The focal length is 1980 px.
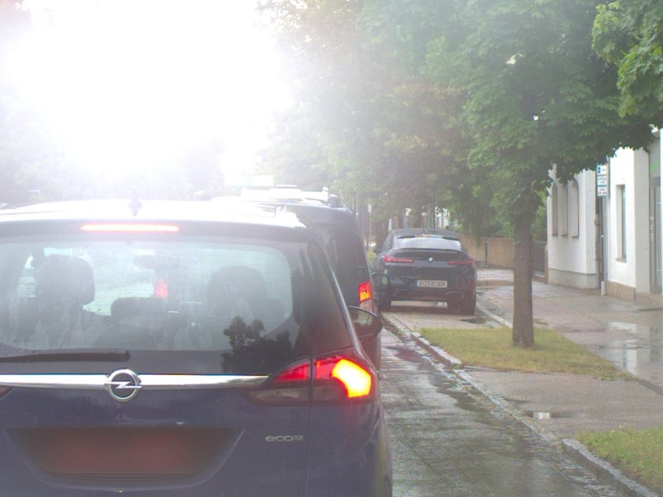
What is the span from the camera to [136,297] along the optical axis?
6.26 m

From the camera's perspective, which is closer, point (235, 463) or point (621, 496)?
point (235, 463)

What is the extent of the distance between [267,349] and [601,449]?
7562 millimetres

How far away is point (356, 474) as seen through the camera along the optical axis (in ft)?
20.8

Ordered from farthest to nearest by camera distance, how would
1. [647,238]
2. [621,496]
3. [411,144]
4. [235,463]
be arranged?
[411,144] → [647,238] → [621,496] → [235,463]

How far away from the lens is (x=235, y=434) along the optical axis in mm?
6244

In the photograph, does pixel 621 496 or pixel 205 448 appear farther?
pixel 621 496

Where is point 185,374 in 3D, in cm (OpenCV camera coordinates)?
(-46, 39, 625)

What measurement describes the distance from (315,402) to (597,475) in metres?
6.74

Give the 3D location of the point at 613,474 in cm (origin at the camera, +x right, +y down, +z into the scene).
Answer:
(178, 142, 1256)

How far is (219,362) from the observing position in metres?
6.23

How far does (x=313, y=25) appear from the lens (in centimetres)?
5058

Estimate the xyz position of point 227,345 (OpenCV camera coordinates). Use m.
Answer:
(-0.34, 0.31, 6.44)

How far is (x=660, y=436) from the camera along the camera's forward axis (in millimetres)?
14214

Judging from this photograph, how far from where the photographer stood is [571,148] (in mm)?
23734

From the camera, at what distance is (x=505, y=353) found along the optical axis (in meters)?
23.5

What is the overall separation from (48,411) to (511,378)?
49.4ft

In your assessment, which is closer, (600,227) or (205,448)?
(205,448)

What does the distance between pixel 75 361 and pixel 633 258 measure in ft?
125

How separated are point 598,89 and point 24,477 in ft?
58.4

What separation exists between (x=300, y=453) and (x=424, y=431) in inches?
15.8

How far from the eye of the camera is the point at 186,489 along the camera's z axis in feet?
20.3

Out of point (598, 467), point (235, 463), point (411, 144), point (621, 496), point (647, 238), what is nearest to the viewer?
point (235, 463)
